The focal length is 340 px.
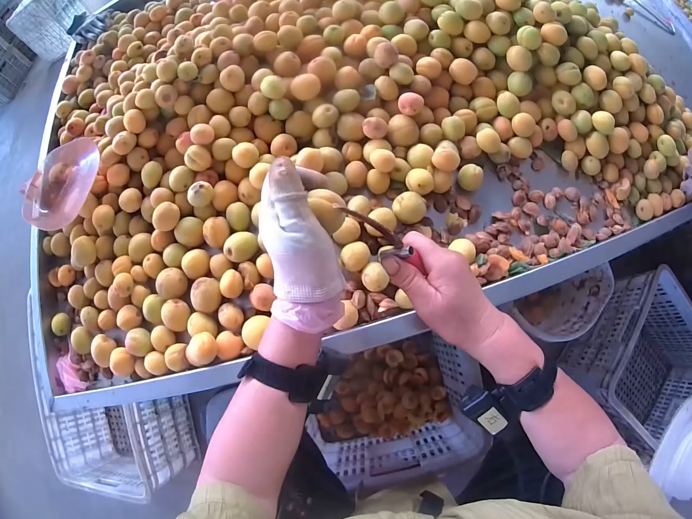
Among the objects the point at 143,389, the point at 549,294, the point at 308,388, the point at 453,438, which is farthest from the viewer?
the point at 549,294

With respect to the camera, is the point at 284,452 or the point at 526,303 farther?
the point at 526,303

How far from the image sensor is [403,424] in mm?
711

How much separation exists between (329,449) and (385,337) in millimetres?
496

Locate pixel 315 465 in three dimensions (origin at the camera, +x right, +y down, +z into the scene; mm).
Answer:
(-38, 264, 376)

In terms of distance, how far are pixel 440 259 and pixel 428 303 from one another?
0.040m

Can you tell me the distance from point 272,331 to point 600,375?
2.375 feet

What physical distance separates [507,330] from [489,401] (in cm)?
7.1

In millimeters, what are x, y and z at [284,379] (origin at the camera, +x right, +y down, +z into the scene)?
(-53, 103, 275)

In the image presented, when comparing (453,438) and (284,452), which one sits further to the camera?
(453,438)

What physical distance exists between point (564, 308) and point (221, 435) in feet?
2.529

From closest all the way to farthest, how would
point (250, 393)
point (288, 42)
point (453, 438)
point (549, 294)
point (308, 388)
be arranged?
point (250, 393) < point (308, 388) < point (288, 42) < point (453, 438) < point (549, 294)

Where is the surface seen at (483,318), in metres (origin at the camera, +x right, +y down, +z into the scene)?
(0.124, 0.052, 0.284)

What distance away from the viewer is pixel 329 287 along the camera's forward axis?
0.273 metres

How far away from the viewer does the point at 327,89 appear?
0.450 metres

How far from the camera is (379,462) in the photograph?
1.880 feet

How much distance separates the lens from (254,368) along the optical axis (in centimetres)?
28.0

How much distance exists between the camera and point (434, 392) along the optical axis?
71.4cm

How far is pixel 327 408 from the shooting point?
775 millimetres

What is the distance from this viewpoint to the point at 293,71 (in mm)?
449

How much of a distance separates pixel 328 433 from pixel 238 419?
0.575 metres

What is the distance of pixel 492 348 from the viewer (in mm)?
276

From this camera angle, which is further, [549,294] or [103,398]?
[549,294]
